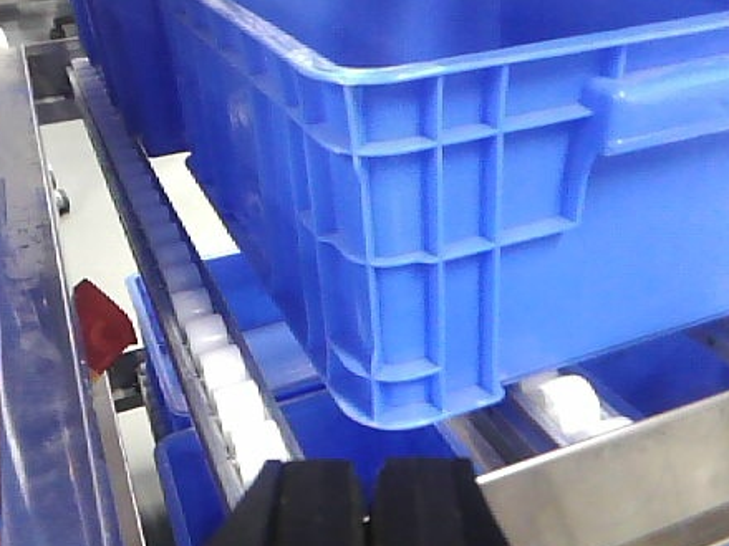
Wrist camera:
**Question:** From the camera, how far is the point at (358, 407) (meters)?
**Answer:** 0.368 meters or so.

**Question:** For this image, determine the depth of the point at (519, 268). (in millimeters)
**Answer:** Somewhere near 356 millimeters.

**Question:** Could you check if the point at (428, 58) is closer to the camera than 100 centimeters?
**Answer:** yes

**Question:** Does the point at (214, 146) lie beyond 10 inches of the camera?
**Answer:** yes

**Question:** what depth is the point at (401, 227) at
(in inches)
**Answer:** 12.9 inches.

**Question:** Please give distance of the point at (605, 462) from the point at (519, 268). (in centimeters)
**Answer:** They're about 8.8 centimeters apart.

